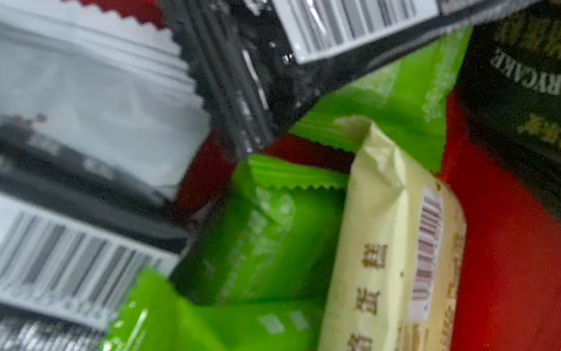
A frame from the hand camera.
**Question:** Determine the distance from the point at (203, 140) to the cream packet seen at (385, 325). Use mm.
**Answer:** Estimated: 50 mm.

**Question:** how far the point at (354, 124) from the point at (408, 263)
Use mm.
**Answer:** Close to 31 mm.

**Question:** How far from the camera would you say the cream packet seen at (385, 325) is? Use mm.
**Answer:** It's roughly 87 mm from the lens.

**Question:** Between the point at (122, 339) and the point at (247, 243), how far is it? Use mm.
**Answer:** About 27 mm apart.

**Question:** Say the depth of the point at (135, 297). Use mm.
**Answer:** Its depth is about 82 mm.

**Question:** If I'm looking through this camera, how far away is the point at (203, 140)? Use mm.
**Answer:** That's 101 mm.

